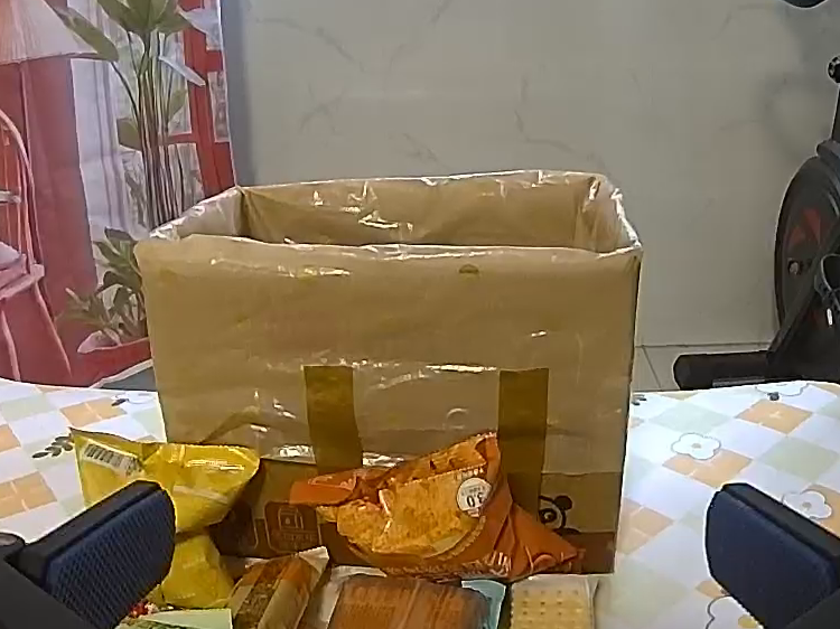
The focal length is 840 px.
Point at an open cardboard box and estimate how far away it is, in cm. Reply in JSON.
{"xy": [393, 327], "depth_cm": 46.4}
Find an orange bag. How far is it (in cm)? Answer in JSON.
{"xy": [444, 512], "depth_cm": 42.3}
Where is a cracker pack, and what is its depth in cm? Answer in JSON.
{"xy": [552, 623], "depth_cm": 44.5}
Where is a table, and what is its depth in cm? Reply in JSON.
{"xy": [802, 461], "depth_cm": 62.3}
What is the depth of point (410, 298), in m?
0.457
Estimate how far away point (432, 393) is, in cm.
47.7
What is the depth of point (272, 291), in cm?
46.6
